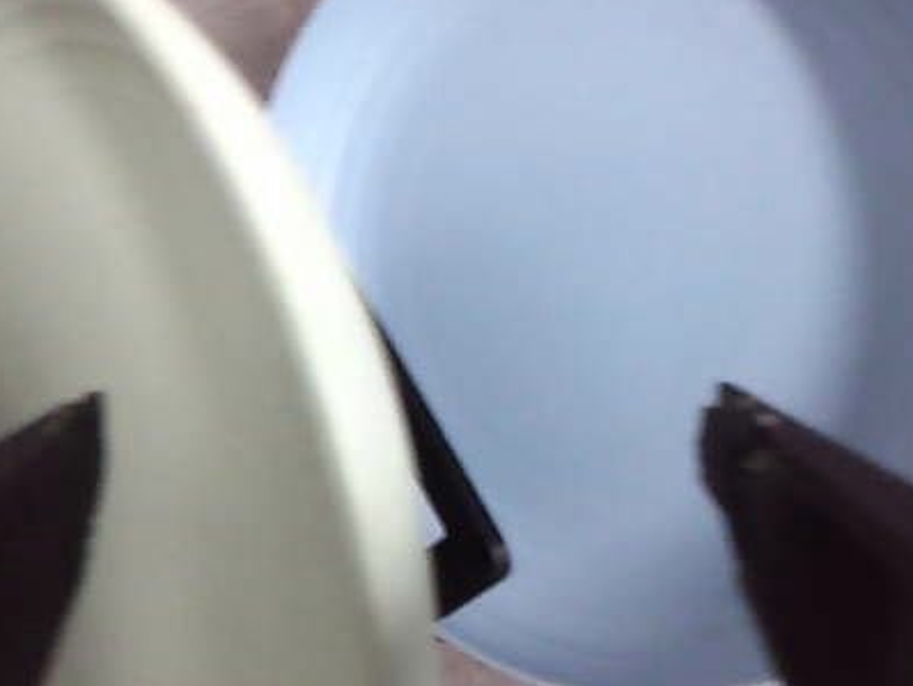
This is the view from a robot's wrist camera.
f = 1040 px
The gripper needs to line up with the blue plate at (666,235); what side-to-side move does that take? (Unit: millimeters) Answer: 60 millimeters to the right
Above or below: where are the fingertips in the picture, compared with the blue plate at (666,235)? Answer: below
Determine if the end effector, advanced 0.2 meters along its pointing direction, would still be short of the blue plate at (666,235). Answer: no
